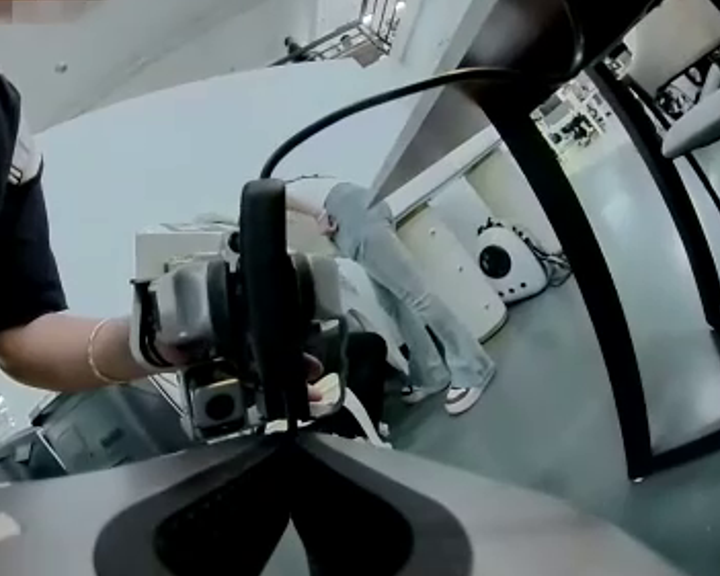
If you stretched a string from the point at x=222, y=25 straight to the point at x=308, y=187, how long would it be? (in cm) Roughly 617.0 cm.
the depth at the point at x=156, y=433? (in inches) Roughly 44.4 in.
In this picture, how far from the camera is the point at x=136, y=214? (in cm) Roughly 175.5 cm.
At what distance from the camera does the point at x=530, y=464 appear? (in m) Roughly 0.736 m.
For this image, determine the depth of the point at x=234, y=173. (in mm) Roughly 1932 mm.
